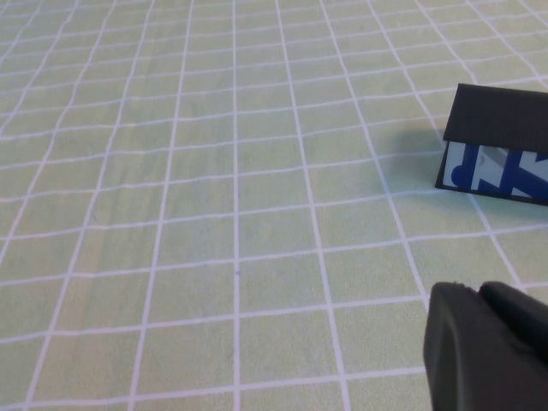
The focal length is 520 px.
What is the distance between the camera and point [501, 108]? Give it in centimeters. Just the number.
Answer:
30.5
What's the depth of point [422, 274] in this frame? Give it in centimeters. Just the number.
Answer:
27.3
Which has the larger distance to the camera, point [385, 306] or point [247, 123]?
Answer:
point [247, 123]
